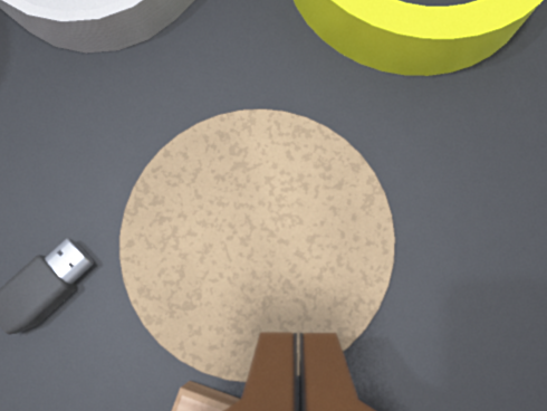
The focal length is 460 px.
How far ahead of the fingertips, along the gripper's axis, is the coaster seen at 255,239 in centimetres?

I'd say 5.8 centimeters.

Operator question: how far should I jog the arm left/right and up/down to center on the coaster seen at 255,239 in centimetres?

Adjust 1.3 centimeters to the left and 0.0 centimeters up.

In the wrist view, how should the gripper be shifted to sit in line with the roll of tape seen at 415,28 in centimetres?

Go 3.9 centimeters to the right and 6.5 centimeters up.

